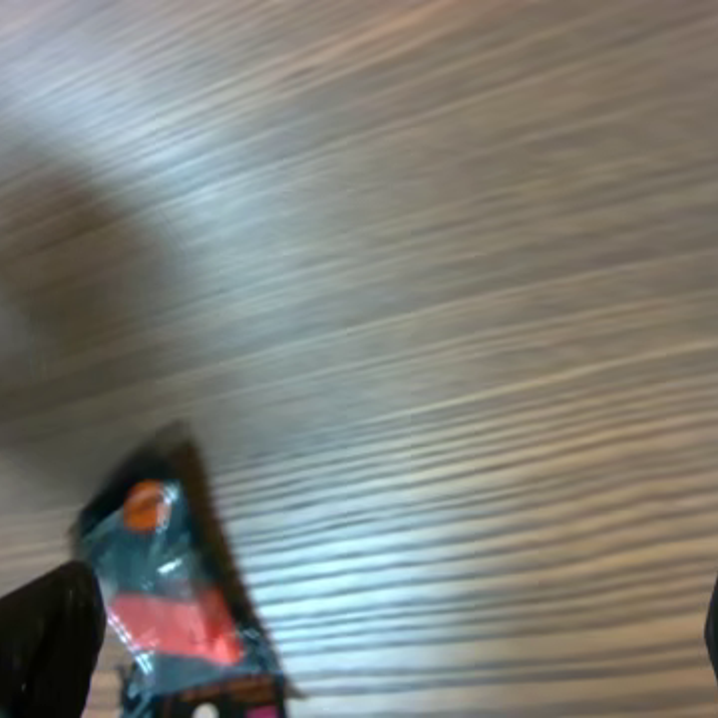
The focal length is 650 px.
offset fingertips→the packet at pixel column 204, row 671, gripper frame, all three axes 9.3 cm to the left; 18.2 cm down; 13.6 cm forward.
